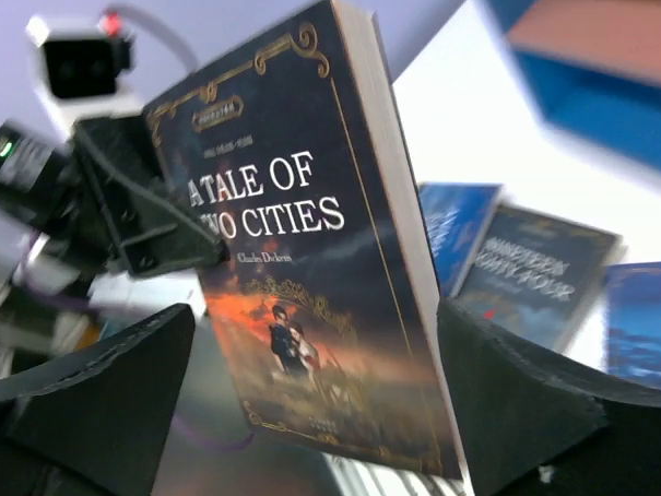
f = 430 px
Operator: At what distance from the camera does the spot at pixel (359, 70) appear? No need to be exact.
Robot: That's 14 centimetres.
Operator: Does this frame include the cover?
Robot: Yep.
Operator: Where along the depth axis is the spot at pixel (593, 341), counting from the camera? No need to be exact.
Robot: It's 38 centimetres away.
